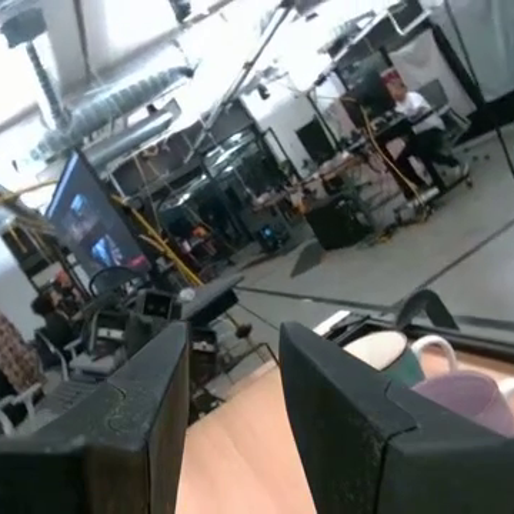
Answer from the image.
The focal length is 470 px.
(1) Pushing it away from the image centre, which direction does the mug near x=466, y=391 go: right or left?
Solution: right
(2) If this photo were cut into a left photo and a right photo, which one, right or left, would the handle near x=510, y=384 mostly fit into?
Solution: right
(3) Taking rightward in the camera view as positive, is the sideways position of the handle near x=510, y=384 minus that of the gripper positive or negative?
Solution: positive
